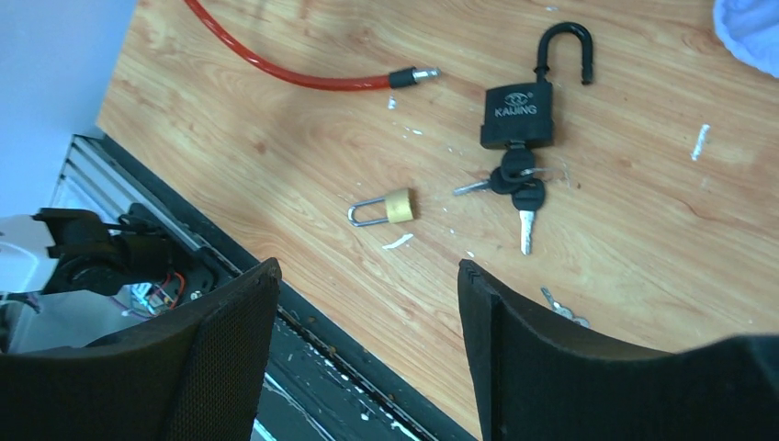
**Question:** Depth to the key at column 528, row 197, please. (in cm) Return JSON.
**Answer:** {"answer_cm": 32.5}

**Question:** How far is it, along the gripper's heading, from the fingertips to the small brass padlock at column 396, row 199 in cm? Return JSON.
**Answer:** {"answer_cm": 17.2}

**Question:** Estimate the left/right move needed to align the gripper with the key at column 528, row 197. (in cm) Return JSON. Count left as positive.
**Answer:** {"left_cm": -12.3}

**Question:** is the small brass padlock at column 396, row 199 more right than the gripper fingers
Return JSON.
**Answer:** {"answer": true}

